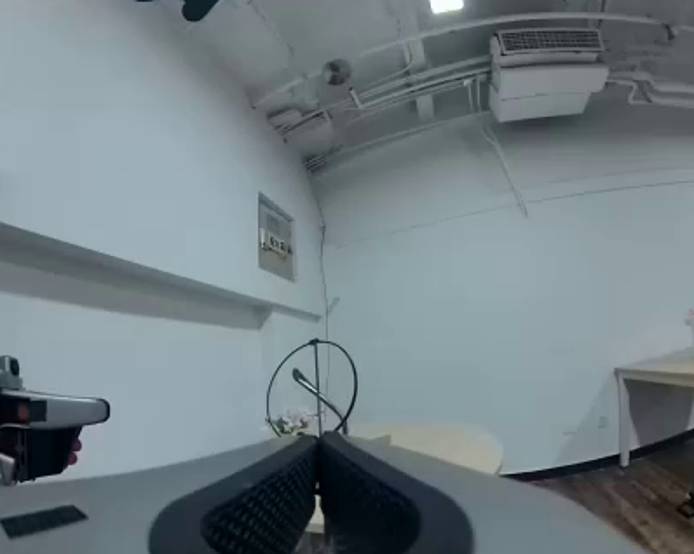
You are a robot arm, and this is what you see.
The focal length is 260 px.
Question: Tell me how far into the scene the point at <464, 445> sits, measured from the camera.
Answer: The camera sees the point at <464, 445> at a depth of 0.79 metres.

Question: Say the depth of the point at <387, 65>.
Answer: The depth of the point at <387, 65> is 1.92 metres.

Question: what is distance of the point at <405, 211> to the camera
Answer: Along the camera's viewing axis, the point at <405, 211> is 2.36 metres out.

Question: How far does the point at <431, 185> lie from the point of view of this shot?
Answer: The camera is separated from the point at <431, 185> by 2.33 metres.

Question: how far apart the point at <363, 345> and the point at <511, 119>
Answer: The distance separating the point at <363, 345> and the point at <511, 119> is roughly 2.40 metres.

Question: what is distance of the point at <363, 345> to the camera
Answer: The camera depth at the point at <363, 345> is 2.16 metres.

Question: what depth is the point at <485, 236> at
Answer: The distance between the camera and the point at <485, 236> comes out to 2.06 metres.

